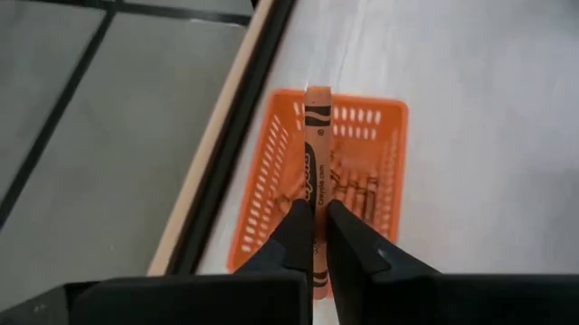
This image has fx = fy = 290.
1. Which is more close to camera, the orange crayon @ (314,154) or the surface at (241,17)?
the orange crayon @ (314,154)
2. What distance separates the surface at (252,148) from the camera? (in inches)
Estimated at 11.5 in.
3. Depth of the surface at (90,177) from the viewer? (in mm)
Maybe 1214 mm.
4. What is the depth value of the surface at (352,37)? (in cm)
The depth is 32.3 cm.
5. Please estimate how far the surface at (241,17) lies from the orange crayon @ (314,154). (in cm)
Roughly 145.5 cm in a straight line.
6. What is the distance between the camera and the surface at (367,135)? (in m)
0.266 m, roughly.
